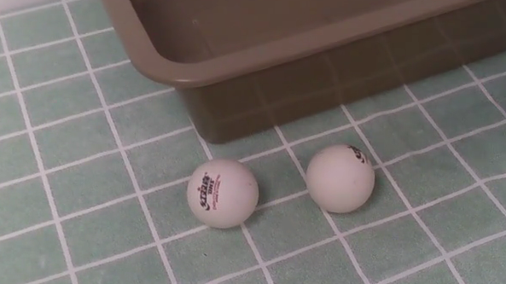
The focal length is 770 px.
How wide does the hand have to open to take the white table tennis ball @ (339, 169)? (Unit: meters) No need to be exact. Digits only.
0.04
